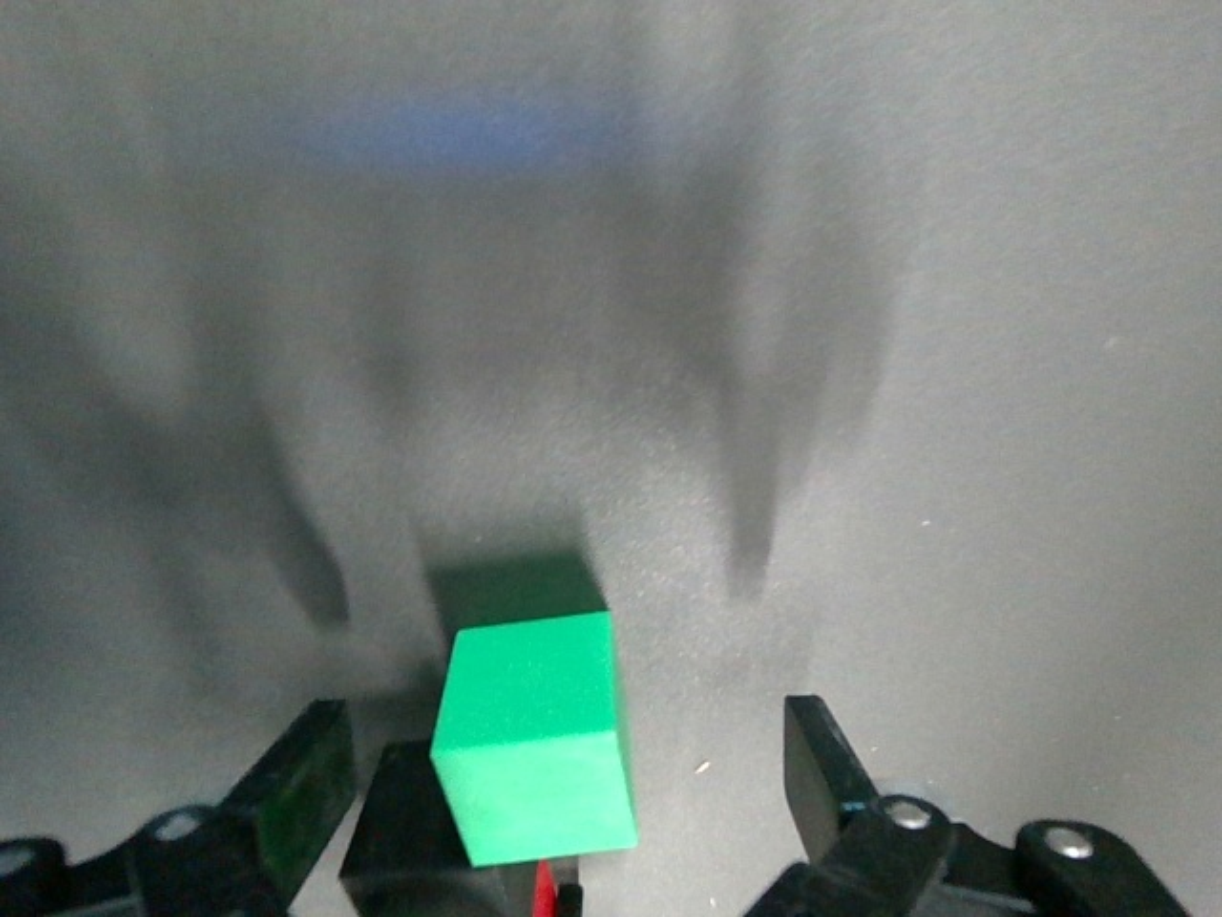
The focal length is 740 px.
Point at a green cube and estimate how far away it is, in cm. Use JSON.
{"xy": [531, 765], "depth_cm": 12.9}
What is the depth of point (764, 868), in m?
0.221
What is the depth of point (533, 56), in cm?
10.8
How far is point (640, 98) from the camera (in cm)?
11.2
